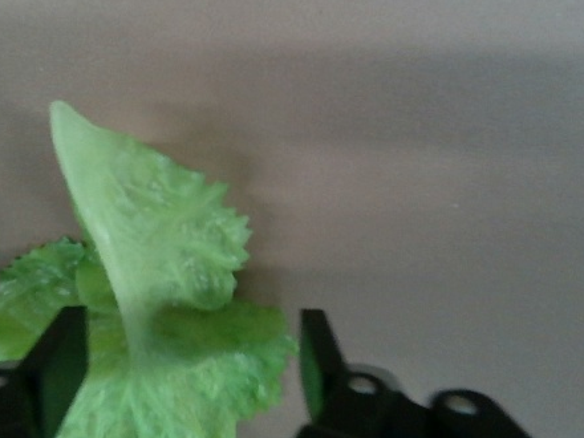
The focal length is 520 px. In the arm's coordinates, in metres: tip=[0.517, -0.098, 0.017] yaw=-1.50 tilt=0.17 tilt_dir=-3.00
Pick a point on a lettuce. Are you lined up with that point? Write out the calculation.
Lettuce: at (154, 329)
Where the gripper would land: (196, 332)
Offset right in the image ≈ -0.011 m
Offset up in the image ≈ 0.008 m
Image right, in the arm's axes = (cos(yaw), sin(yaw)) = (cos(-1.50), sin(-1.50)) = (0.071, -0.997)
Image up, in the arm's axes = (-sin(yaw), cos(yaw)) = (0.997, 0.071)
Move = offset right · image right + offset up · image up = -0.011 · (0.071, -0.997) + 0.008 · (0.997, 0.071) = (0.007, 0.012) m
New position = tip + move = (0.517, -0.098) + (0.007, 0.012) = (0.524, -0.086) m
Distance to move = √(0.007² + 0.012²) = 0.014 m
Lined up (within 0.02 m)? 0.014 < 0.02, so yes
